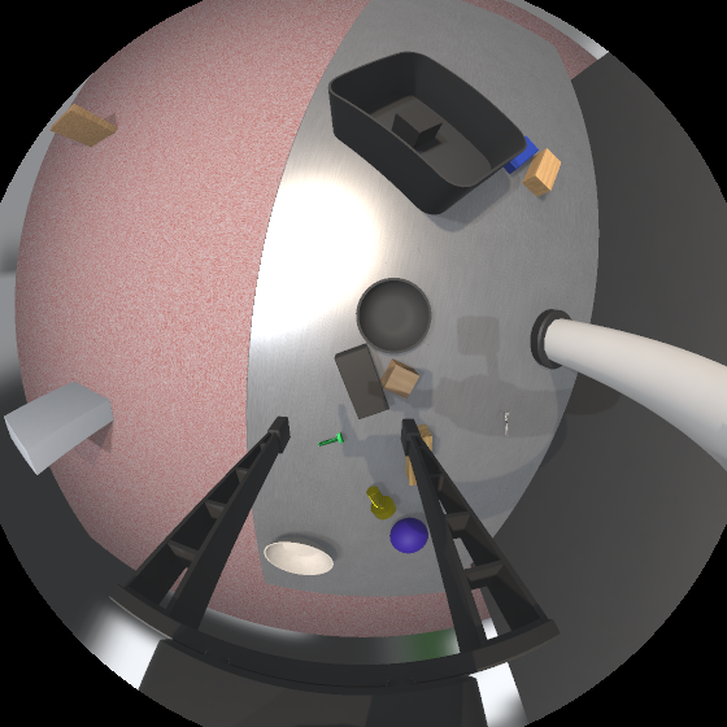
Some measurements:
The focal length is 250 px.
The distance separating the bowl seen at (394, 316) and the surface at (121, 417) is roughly 73.2 in.
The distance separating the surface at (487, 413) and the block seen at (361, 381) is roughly 7.8 in.
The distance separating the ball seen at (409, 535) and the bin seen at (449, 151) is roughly 22.3 in.
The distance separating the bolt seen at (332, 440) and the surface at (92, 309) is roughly 72.1 in.
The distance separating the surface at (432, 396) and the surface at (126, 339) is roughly 61.6 in.
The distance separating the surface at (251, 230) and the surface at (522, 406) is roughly 42.9 in.
